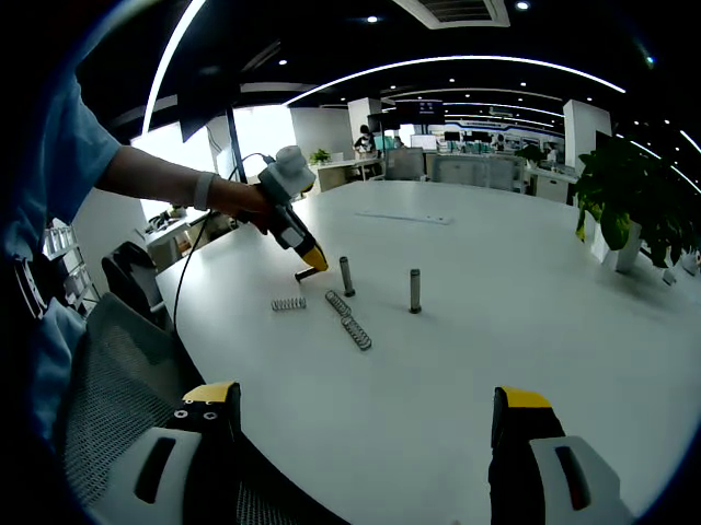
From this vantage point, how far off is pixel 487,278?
Maybe 327 millimetres.
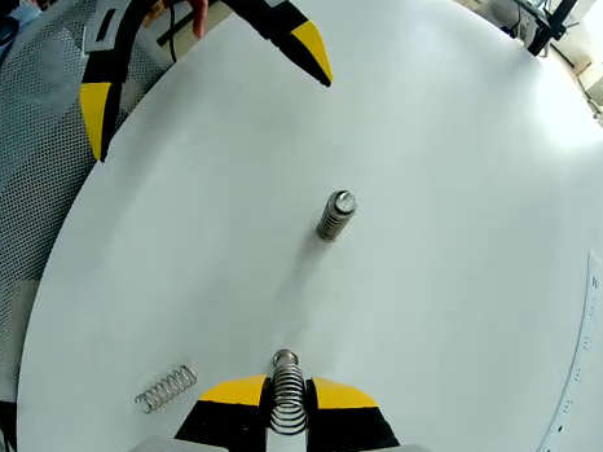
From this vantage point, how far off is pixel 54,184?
Maybe 198 millimetres.
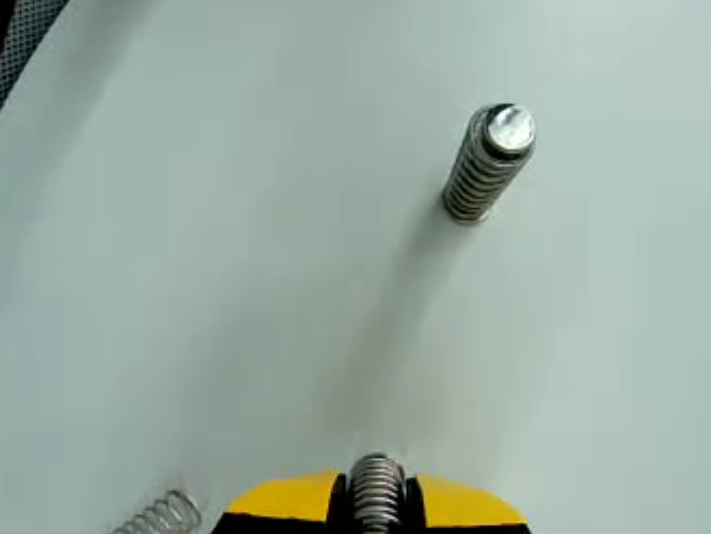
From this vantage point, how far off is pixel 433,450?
Maybe 140 millimetres.
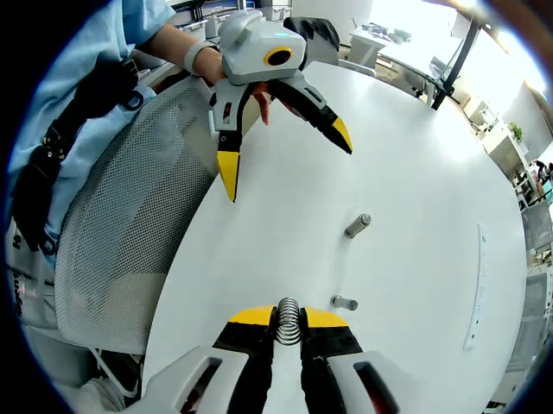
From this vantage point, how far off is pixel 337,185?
Maybe 275 millimetres.
